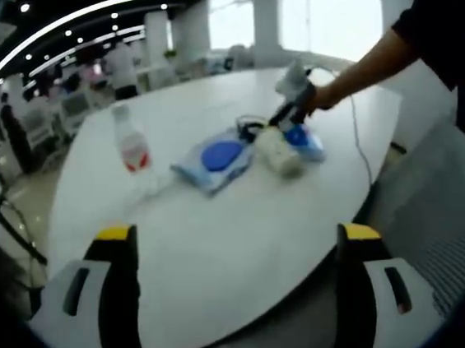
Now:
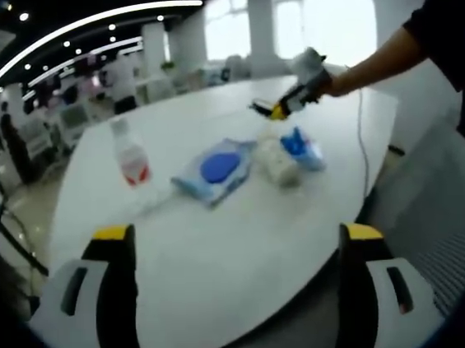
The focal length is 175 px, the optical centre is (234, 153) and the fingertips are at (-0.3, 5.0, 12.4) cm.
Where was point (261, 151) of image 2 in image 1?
[261, 141]
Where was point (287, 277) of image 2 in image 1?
[287, 270]
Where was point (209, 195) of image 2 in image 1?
[209, 183]
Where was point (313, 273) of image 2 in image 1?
[313, 266]
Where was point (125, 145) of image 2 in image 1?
[126, 131]
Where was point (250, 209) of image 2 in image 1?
[251, 199]
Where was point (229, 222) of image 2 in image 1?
[229, 211]
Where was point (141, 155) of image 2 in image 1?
[141, 142]
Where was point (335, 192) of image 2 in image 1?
[336, 185]
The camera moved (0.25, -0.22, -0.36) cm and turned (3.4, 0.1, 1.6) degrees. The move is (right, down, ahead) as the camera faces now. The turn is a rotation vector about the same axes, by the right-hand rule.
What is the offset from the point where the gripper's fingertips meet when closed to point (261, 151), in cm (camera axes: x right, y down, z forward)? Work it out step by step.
Same point in image 1: (261, 141)
Lens distortion: small
Corrected for the turn = (261, 141) rotated by (-3.4, -0.1, -1.6) degrees = (260, 151)
Parallax in x = 260 - 261 = -1 px, too small to triangulate
Estimated depth ≈ 34.9 cm
Right of the camera = (x - centre x) · depth / focal length = (261 - 234) · 34.9 / 175 = 5.4 cm
Down from the camera = (y - centre y) · depth / focal length = (151 - 153) · 34.9 / 175 = -0.4 cm
From the fingertips = (right, down, depth) - fingertips = (5.4, -0.4, 34.9) - (-0.3, 5.0, 12.4) = (5.7, -5.4, 22.5) cm
Between the fingers? no
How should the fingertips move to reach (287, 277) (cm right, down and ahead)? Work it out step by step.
Same point in image 1: (287, 270)
Lens distortion: too large to triangulate
Estimated depth ≈ 17.9 cm
Right of the camera ≈ 7.0 cm
Down from the camera ≈ 16.2 cm
From the fingertips = (right, down, depth) - fingertips = (7.0, 16.2, 17.9) - (-0.3, 5.0, 12.4) = (7.3, 11.2, 5.5) cm
Between the fingers? no
